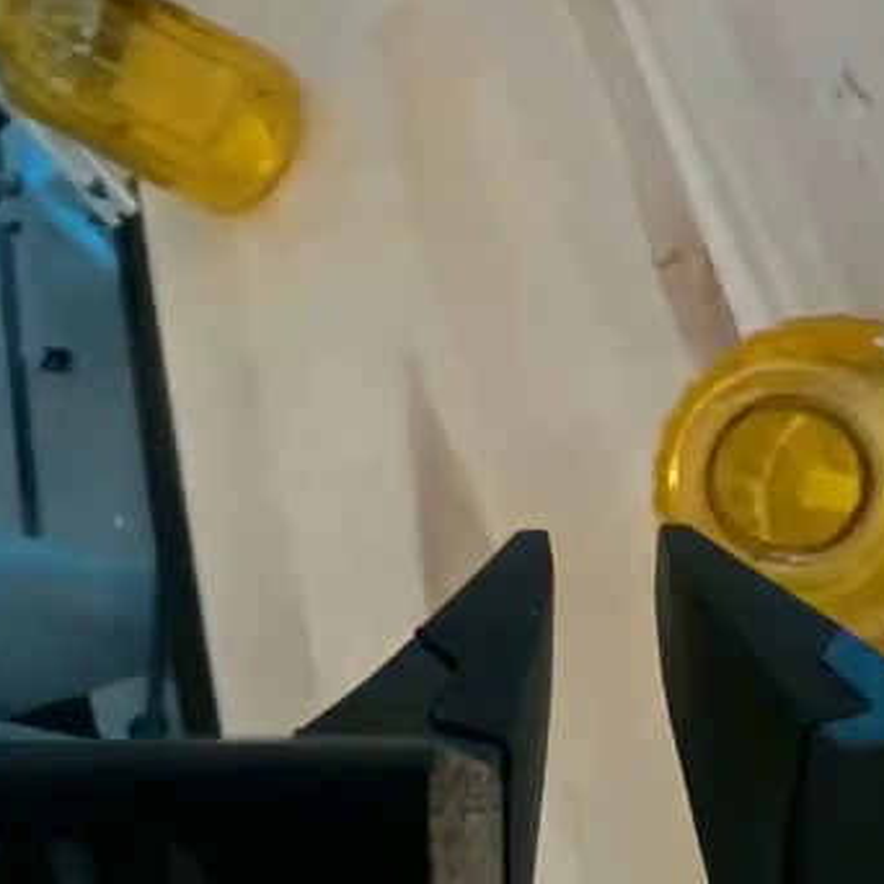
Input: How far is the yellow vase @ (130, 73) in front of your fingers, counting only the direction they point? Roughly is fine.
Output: Roughly 21 centimetres.
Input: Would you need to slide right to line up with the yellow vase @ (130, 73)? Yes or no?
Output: no
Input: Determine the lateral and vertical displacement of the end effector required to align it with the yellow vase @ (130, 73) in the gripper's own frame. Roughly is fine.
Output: 14 centimetres left / 7 centimetres up.
